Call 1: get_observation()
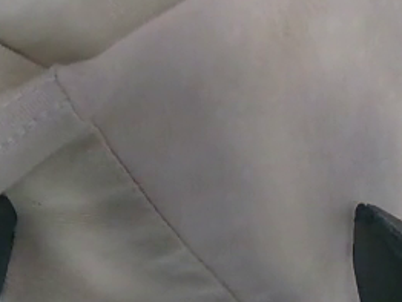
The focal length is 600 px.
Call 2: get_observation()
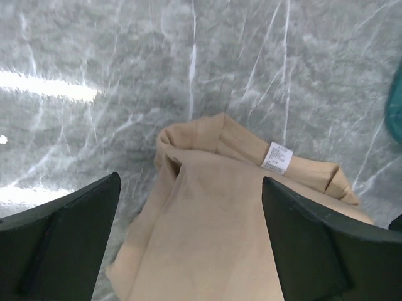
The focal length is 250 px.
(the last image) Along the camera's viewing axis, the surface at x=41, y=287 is 7.8 centimetres out.
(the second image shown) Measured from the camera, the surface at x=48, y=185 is 20.2 centimetres away.
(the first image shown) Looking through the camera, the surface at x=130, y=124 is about 13.7 centimetres away.
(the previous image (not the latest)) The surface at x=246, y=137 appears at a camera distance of 14.5 centimetres.
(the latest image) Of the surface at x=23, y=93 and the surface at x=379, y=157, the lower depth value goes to the surface at x=23, y=93.
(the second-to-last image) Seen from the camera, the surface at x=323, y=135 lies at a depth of 14.9 centimetres.
